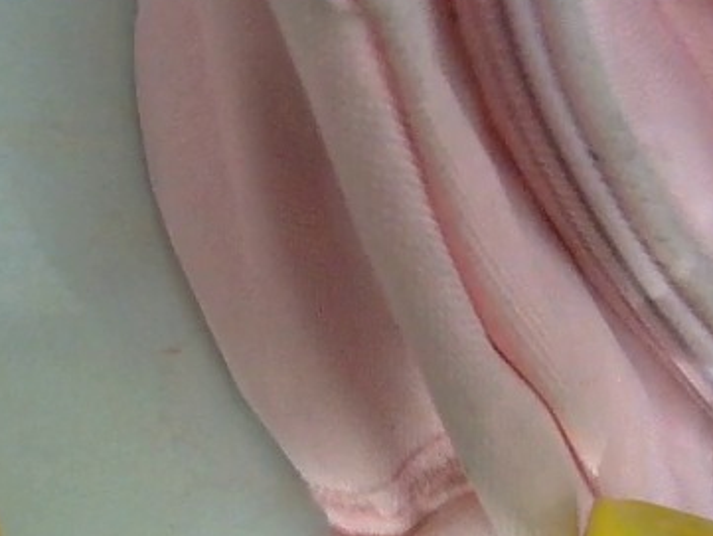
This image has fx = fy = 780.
The depth of pixel (x=160, y=412) is 5 inches.
Along the viewing axis, pixel (x=275, y=527) lies beyond pixel (x=135, y=10) by 1 inch.
Pixel (x=271, y=368) and pixel (x=591, y=262) are 2 inches apart.
The z-distance from the camera to pixel (x=706, y=38) is 4 inches.
Relative to the camera, pixel (x=591, y=262) sits at a depth of 4 inches.
The range from the camera to pixel (x=569, y=333) is 4 inches.
